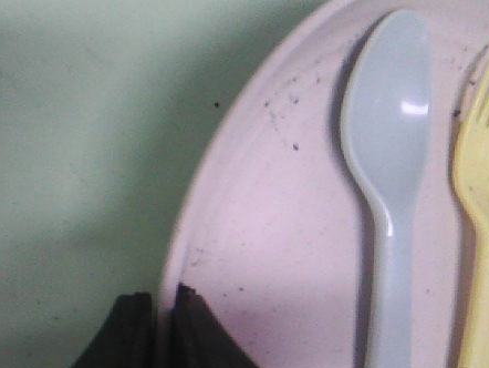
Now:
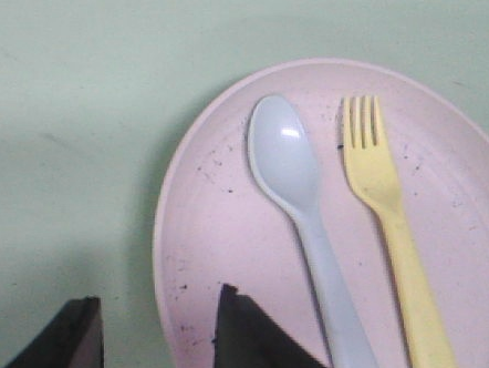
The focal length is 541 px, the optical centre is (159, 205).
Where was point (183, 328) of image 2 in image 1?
hidden
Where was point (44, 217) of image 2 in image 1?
out of view
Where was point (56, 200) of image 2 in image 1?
out of view
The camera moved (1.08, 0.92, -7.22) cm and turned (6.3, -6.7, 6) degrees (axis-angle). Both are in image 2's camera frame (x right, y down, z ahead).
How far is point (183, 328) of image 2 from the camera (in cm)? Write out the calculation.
Same point in image 1: hidden, so can't triangulate
Estimated depth ≈ 20.5 cm
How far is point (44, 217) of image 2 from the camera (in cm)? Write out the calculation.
Same point in image 1: out of view, so can't triangulate
Estimated depth ≈ 21.0 cm
